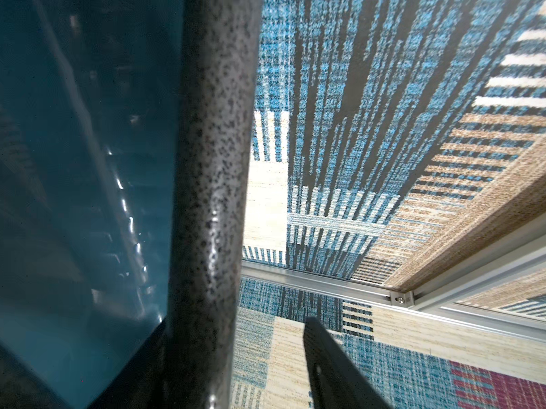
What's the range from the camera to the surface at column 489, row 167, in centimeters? That's 25.1 centimeters.
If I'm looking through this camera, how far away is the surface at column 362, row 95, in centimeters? About 20.7 centimeters.
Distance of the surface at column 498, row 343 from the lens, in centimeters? Roughly 50.6 centimeters.
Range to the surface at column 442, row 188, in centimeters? Estimated at 28.2 centimeters.
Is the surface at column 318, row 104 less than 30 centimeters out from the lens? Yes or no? Yes
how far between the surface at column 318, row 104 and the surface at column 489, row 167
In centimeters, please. roughly 18.0 centimeters
